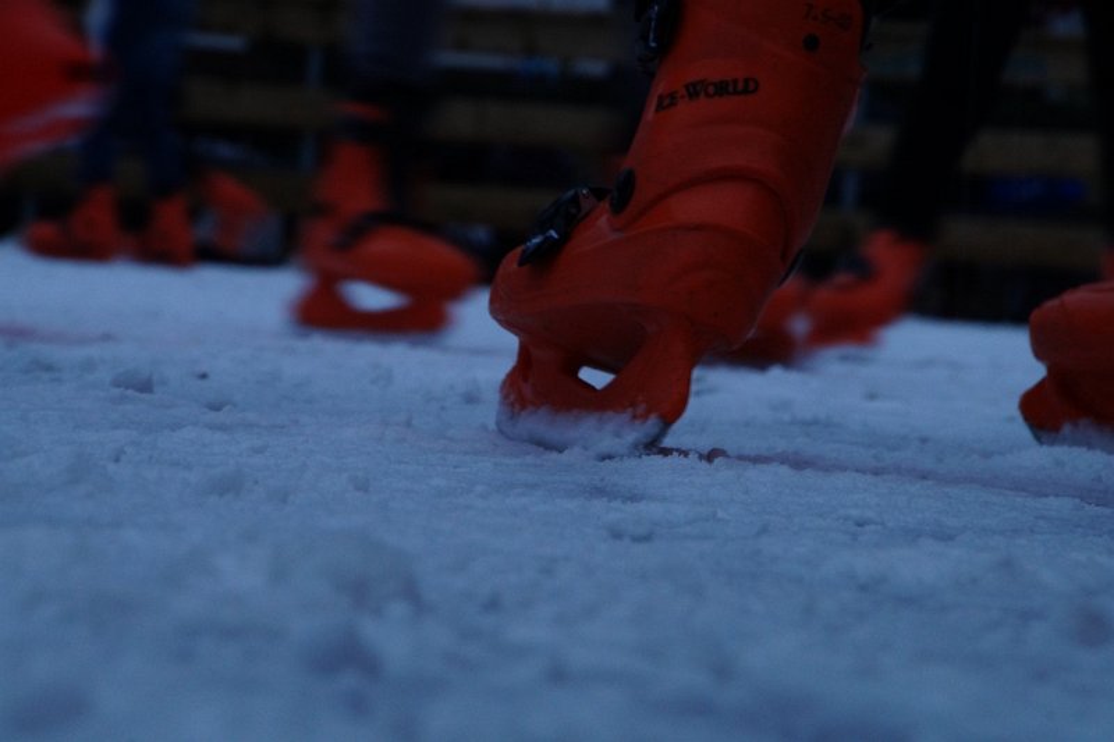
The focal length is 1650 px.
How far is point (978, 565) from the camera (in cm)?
82.8
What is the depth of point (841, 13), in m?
1.04
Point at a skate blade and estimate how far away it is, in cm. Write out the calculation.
Pixel: (581, 430)
Edges: (496, 422), (662, 437)
Size in pixels = sqrt((662 - 496)^2 + (437 - 422)^2) = 167 px
True size ≈ 10.7 cm
Distance from the camera = focal length * true size / size in pixels = 1650 * 10.7 / 167 = 105.7 cm
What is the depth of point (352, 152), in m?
1.93
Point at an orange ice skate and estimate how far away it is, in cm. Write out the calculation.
Pixel: (373, 241)
Edges: (343, 110), (401, 330)
Size in pixels = sqrt((401 - 343)^2 + (330 - 110)^2) = 228 px
True size ≈ 26.1 cm
Distance from the camera = focal length * true size / size in pixels = 1650 * 26.1 / 228 = 188.9 cm
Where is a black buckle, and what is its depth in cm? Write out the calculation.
Pixel: (560, 222)
Edges: (518, 263), (606, 188)
Size in pixels = sqrt((606 - 518)^2 + (263 - 188)^2) = 116 px
True size ≈ 7.7 cm
Distance from the camera = focal length * true size / size in pixels = 1650 * 7.7 / 116 = 109.5 cm
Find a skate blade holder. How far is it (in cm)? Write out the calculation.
Pixel: (607, 405)
Edges: (499, 411), (699, 357)
Size in pixels = sqrt((699 - 499)^2 + (411 - 357)^2) = 207 px
True size ≈ 13.3 cm
Distance from the camera = focal length * true size / size in pixels = 1650 * 13.3 / 207 = 106.0 cm
